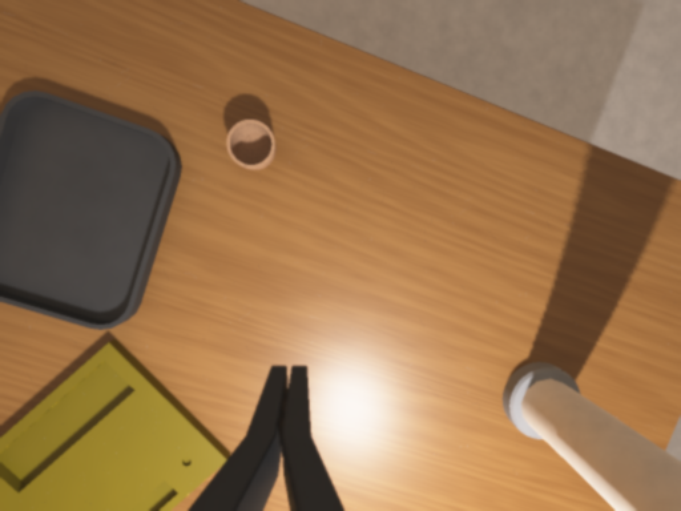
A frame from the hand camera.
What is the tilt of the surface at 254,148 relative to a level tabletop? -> 0 deg.
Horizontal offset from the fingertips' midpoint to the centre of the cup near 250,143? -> 0.137m.
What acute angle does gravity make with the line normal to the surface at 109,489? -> 0 deg.
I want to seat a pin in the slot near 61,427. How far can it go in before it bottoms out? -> 0.012m.
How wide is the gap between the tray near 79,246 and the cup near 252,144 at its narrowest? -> 0.059m.
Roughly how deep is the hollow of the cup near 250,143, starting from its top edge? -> 0.030m.
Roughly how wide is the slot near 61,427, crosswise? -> 0.047m.
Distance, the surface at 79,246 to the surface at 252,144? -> 0.221m.
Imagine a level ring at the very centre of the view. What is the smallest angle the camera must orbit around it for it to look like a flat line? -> 84 deg.
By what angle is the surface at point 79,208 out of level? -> 0 deg.
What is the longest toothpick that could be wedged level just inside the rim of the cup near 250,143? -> 0.042m.
